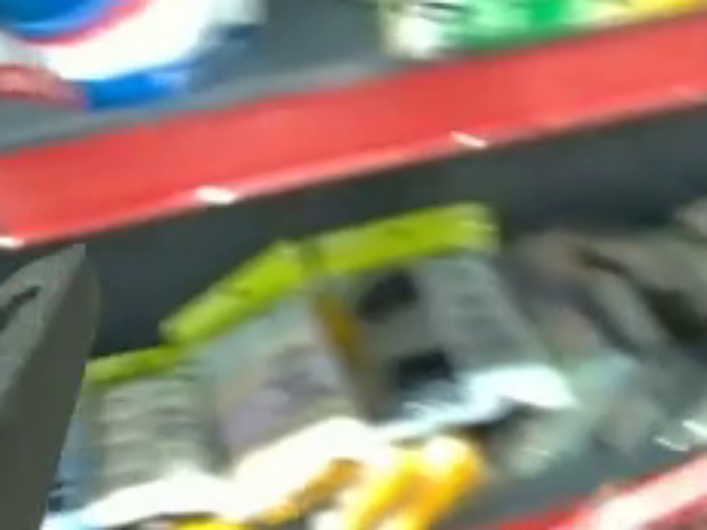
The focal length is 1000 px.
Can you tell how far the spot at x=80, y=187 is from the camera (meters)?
0.486 m
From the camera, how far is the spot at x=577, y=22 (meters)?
0.518 m
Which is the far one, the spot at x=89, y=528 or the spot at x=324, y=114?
The spot at x=89, y=528
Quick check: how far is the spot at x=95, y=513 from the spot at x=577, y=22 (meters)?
0.529 m
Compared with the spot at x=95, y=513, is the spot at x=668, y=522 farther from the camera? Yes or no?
No
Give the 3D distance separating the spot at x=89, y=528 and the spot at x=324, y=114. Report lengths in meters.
0.447 m
